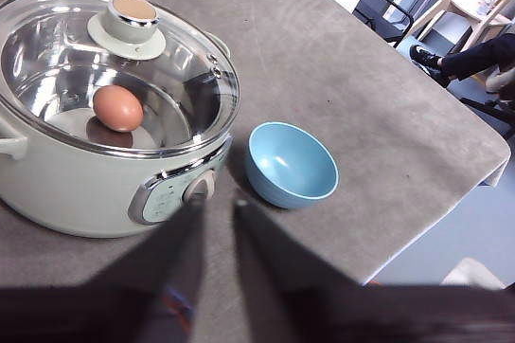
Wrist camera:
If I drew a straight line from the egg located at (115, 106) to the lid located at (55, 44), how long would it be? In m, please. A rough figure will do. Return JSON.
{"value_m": 0.09}
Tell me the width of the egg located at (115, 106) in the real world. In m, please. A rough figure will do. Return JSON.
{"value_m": 0.05}
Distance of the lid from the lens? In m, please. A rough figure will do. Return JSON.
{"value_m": 0.45}
